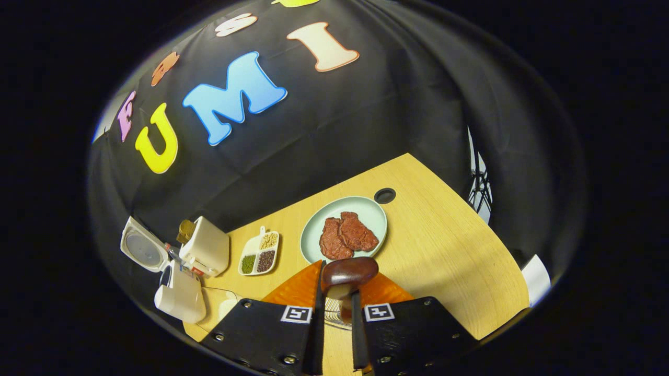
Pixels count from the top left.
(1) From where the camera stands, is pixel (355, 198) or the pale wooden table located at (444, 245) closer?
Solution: The pale wooden table located at (444, 245)
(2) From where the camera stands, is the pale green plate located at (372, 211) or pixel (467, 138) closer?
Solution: The pale green plate located at (372, 211)
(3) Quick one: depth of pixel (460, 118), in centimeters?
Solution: 39.8 centimeters
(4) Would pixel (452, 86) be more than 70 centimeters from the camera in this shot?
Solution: Nope
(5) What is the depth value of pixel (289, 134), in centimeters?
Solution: 52.2 centimeters
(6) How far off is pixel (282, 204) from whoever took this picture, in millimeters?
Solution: 666 millimeters
